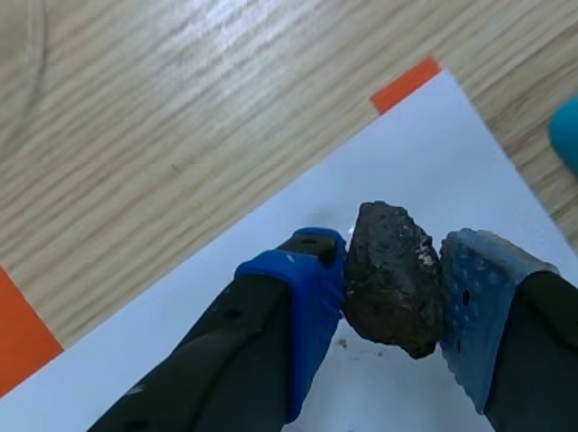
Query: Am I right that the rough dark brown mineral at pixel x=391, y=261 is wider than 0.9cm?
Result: Yep
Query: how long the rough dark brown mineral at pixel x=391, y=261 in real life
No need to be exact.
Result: ~0.03m
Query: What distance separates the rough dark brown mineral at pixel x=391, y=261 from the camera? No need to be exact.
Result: ~0.14m
